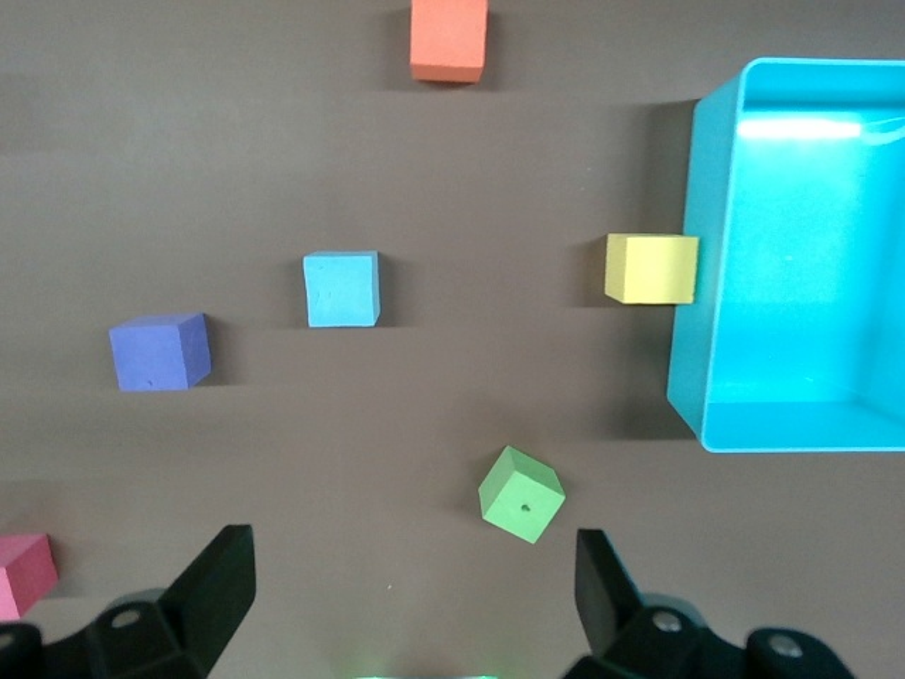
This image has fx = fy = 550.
1. Suppose wrapping paper unrolled sideways across the frame reached the blue block at <161, 352> first and the orange block at <447, 27> second. Which edge, left or right, did it start at?
left
2. Does the blue block at <161, 352> come before or after the image centre in a right-to-left scan?
after
